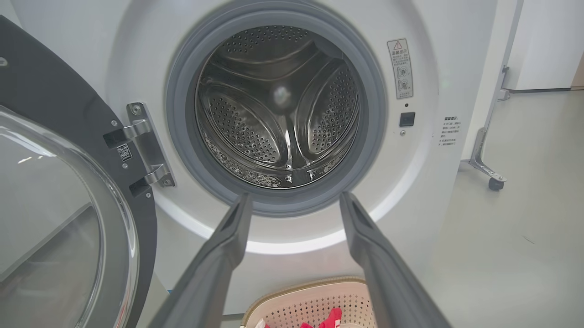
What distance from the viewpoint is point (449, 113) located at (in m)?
0.33

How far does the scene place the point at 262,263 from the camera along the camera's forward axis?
0.47 meters

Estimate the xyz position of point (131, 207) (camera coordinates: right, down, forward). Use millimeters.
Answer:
(-210, 44, 283)

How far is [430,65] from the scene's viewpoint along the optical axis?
310 mm

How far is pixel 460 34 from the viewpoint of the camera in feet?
0.95

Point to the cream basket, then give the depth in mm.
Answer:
(315, 300), 482 mm

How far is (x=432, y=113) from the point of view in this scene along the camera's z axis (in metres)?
0.34

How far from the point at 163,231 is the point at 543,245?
103.7 cm

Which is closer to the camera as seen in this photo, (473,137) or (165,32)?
(165,32)

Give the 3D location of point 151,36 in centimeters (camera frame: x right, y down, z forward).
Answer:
(-18.9, -18.2, 28.8)

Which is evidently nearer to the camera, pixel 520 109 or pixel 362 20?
pixel 362 20

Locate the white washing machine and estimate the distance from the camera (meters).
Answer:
(437, 59), 0.302 meters

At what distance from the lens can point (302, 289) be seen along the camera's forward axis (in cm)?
46.7

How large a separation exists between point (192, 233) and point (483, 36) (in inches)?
22.36

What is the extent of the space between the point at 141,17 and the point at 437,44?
1.267 ft

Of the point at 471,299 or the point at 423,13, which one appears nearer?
the point at 423,13

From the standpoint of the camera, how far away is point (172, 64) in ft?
1.02

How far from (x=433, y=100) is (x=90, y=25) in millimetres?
476

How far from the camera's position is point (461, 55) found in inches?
11.79
